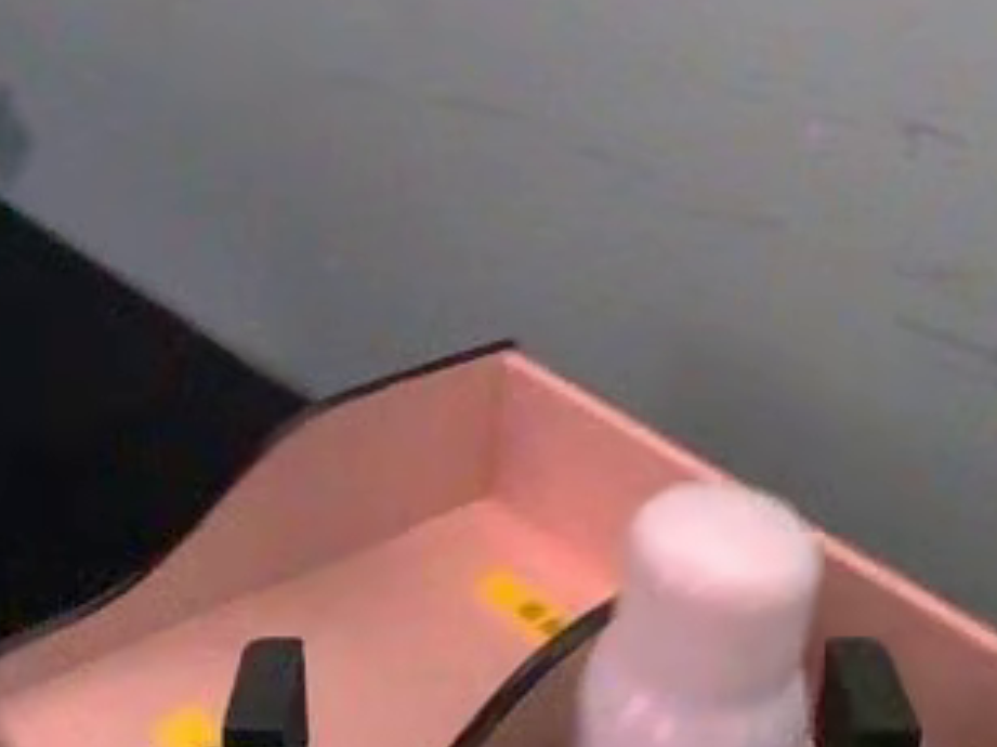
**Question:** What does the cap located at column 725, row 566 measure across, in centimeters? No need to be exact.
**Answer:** 3 centimeters

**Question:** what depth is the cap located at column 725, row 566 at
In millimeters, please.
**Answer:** 224 millimeters

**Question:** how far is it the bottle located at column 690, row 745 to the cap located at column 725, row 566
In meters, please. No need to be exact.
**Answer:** 0.03 meters

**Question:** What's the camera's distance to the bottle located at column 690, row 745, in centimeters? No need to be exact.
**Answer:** 23 centimeters

